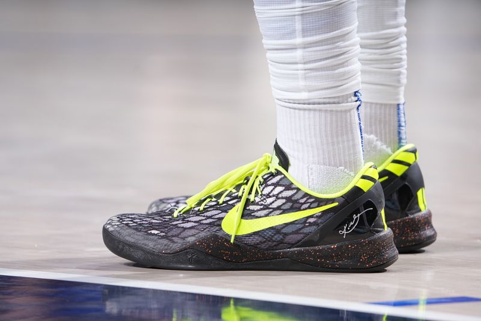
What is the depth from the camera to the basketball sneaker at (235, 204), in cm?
377.1
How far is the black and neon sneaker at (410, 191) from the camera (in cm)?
393.3
